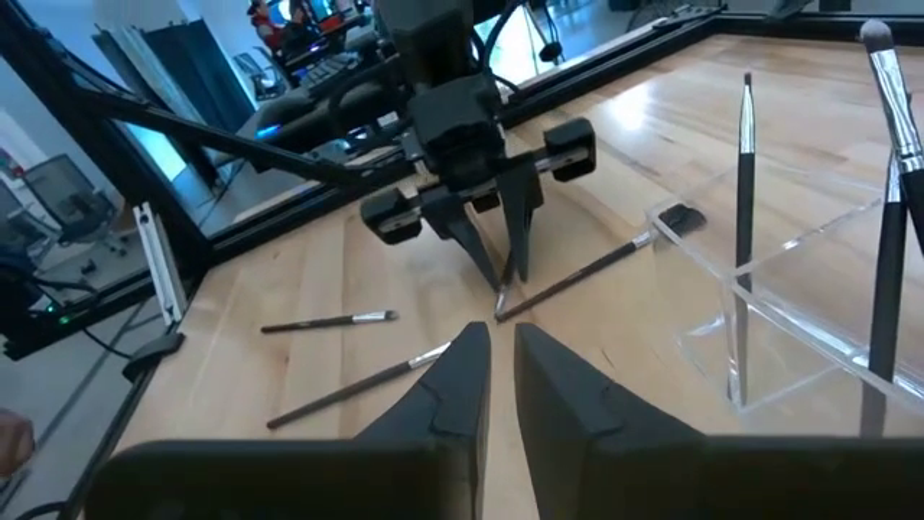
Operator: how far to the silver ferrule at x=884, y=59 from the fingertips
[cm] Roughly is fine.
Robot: About 16 centimetres
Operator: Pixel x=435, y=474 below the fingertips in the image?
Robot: Yes
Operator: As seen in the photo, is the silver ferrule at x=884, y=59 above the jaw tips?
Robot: Yes
